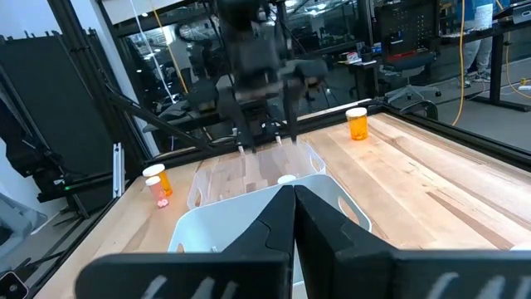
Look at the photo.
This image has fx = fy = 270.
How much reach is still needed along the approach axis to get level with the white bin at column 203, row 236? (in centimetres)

Around 18.4cm.

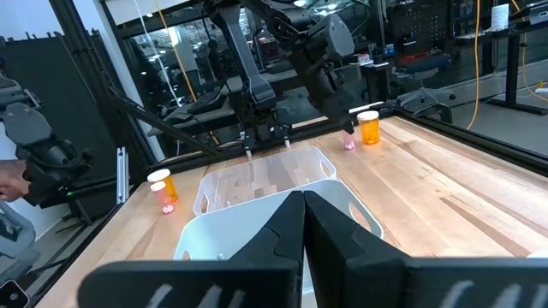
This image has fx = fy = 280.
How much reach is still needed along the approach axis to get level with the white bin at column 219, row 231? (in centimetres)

Around 18.8cm.

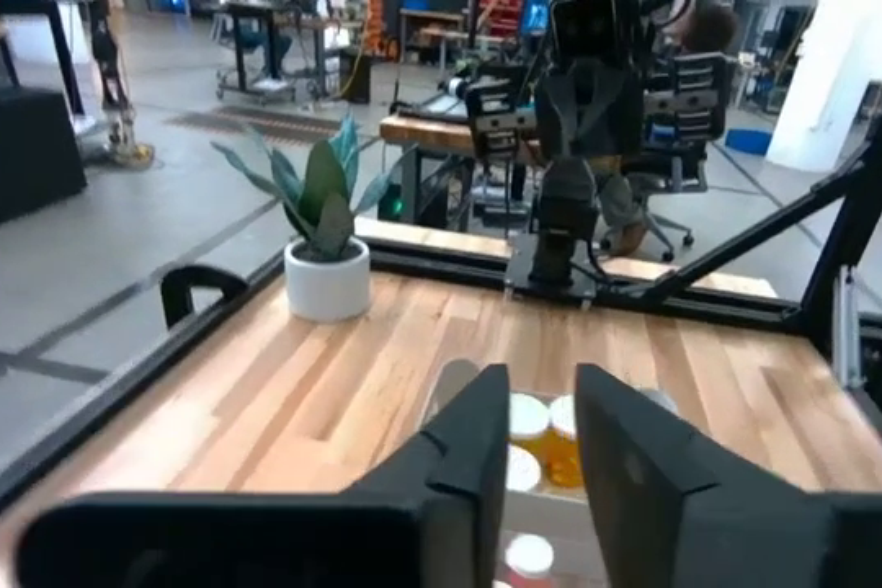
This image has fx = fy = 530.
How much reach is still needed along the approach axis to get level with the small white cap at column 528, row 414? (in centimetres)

Around 26.3cm.

